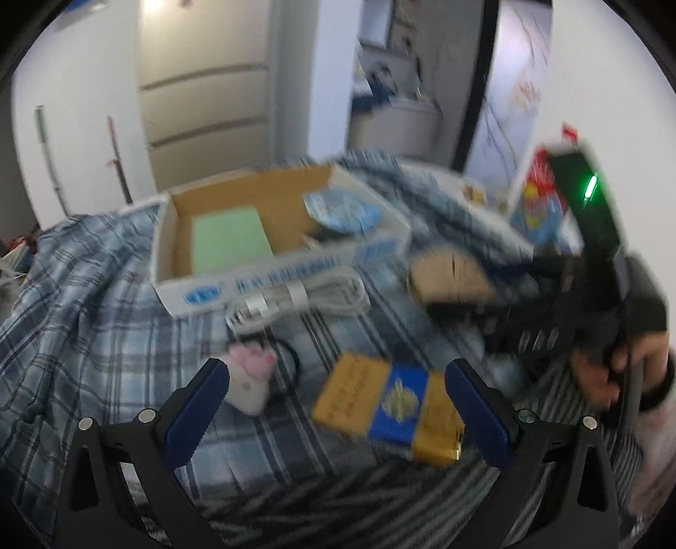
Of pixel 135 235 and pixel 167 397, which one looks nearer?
pixel 167 397

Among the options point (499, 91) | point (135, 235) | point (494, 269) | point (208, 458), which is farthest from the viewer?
point (499, 91)

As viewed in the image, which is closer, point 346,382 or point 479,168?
point 346,382

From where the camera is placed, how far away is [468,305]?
0.157m

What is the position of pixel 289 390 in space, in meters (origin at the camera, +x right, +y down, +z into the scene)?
(-0.033, 0.072, 0.165)

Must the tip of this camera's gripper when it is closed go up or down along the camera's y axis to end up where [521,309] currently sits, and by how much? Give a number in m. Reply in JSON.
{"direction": "up", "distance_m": 0.021}

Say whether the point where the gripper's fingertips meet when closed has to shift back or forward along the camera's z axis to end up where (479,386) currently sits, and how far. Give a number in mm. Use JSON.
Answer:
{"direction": "back", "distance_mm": 47}

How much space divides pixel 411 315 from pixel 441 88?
2182mm

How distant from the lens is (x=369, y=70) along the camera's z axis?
4.569 ft

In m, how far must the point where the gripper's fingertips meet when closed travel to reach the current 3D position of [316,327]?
0.075

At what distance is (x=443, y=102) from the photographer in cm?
156.4

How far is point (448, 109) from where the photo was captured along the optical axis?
157.1 cm

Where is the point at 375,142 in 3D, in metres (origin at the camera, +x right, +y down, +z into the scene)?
(0.229, -0.877, 1.411)

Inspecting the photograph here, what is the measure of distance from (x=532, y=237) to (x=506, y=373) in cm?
28.6

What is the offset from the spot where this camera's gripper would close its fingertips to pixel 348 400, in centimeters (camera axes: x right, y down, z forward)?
(0.6, 3.2, 0.9)

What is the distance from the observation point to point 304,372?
6.91 inches

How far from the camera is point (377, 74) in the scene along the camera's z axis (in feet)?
4.514

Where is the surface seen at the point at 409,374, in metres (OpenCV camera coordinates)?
(0.044, 0.056, 0.150)

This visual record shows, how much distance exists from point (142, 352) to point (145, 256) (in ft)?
0.443

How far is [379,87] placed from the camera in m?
1.133

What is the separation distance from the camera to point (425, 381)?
145mm

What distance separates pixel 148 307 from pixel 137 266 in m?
0.073

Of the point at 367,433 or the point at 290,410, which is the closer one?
the point at 367,433

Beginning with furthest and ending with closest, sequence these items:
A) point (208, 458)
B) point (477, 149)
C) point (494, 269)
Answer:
point (477, 149) > point (494, 269) > point (208, 458)

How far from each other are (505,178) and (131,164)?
2.470 meters

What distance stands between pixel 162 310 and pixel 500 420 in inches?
9.90

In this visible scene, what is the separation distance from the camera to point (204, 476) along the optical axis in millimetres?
111
